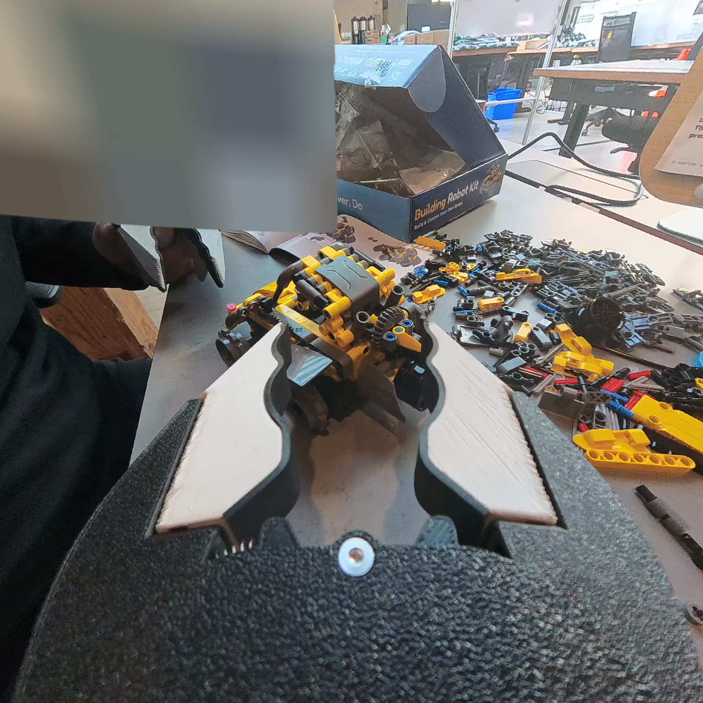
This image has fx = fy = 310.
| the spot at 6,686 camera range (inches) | 8 |
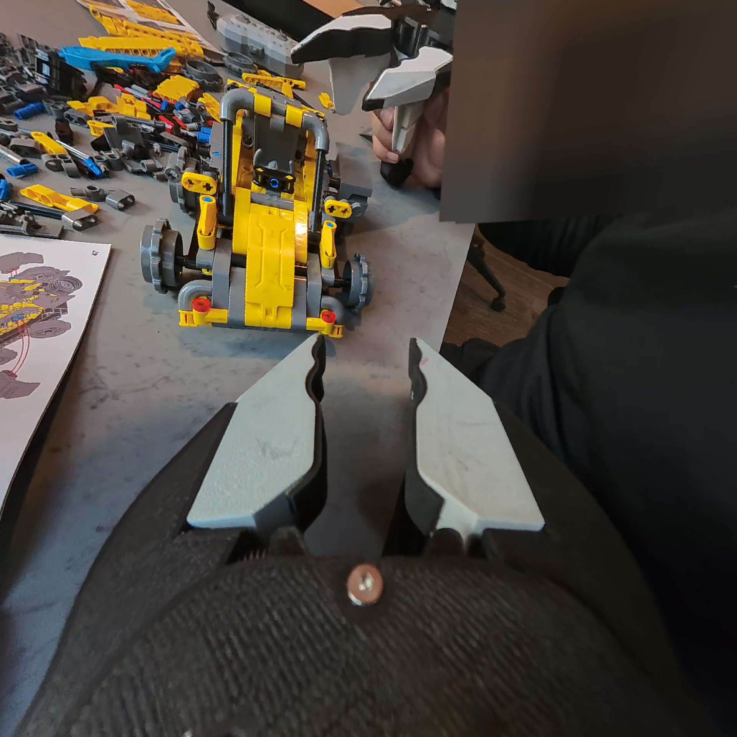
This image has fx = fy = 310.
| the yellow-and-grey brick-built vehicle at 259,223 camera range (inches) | 7 |
